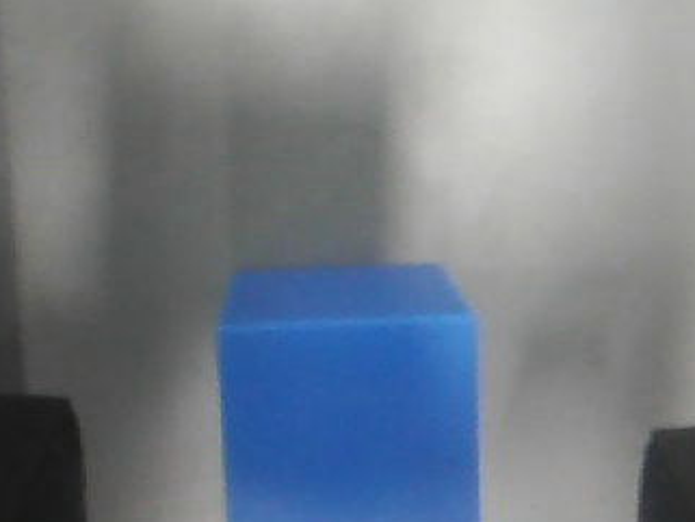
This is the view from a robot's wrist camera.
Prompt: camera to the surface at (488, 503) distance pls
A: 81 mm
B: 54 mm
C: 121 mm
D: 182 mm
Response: D

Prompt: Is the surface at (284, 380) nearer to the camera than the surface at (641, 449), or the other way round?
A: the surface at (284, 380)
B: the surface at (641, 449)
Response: A

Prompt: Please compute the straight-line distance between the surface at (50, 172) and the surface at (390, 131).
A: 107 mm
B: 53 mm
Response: B

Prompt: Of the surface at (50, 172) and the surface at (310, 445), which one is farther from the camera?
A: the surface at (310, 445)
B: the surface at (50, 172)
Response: B

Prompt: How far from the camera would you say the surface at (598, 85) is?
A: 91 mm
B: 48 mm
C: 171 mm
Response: C

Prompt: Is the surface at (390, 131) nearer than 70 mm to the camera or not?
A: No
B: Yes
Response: A

